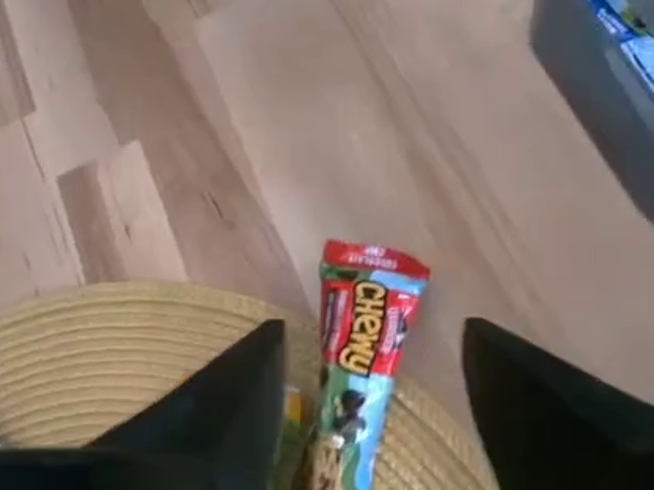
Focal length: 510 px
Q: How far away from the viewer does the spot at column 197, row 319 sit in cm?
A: approx. 22.1cm
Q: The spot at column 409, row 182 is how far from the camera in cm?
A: approx. 22.4cm
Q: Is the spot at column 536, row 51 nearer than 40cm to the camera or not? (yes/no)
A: yes
